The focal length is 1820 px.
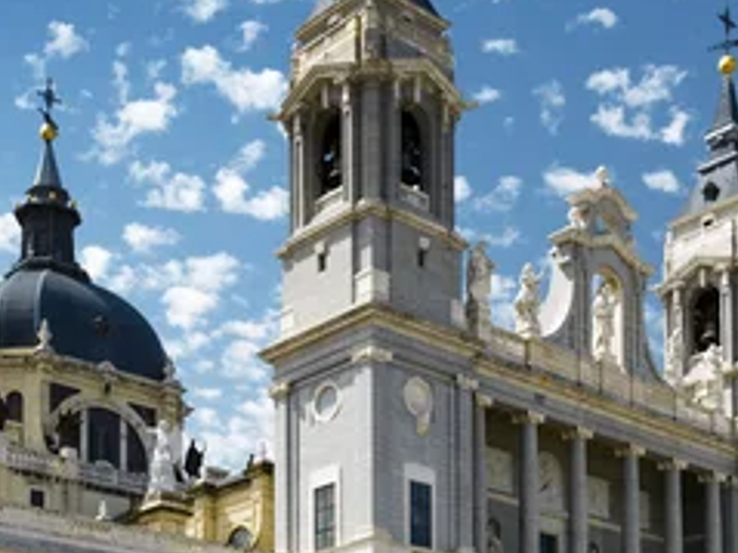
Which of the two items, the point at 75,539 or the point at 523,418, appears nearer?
the point at 75,539

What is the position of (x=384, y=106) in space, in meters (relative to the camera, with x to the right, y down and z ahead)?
(0.51, -5.74, 62.25)

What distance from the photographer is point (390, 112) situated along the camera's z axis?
6219 cm

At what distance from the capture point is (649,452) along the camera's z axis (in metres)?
73.0

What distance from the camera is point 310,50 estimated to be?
6518cm

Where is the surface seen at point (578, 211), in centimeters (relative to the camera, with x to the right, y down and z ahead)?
(832, -255, 7320)

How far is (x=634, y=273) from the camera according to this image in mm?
74852

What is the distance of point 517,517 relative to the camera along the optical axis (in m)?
68.2

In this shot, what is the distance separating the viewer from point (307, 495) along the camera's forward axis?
61063 millimetres

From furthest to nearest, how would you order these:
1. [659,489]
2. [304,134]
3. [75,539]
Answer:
[659,489] > [304,134] > [75,539]

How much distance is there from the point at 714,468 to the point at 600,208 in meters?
12.0

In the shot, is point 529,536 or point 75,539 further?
point 529,536

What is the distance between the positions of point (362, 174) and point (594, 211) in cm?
1518

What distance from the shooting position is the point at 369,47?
62.7 metres

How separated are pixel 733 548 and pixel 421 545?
71.1 ft

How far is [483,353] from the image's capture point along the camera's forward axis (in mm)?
63845

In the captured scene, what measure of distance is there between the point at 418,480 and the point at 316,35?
1653 cm

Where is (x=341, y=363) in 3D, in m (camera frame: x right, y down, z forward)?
(-0.92, 2.87, 60.40)

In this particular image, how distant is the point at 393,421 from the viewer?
59.4 metres

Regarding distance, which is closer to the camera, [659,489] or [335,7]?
[335,7]

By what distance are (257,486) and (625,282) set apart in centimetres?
1696

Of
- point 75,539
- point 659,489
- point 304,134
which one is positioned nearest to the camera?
point 75,539

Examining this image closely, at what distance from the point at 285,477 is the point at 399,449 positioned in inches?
185
